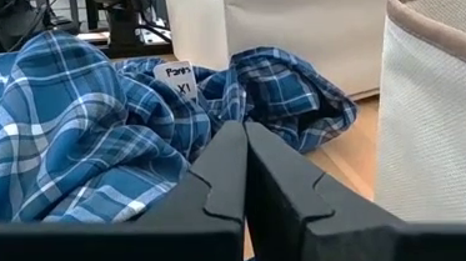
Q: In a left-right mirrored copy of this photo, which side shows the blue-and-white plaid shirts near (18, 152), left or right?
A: right
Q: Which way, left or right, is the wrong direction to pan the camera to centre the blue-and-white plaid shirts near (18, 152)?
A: right
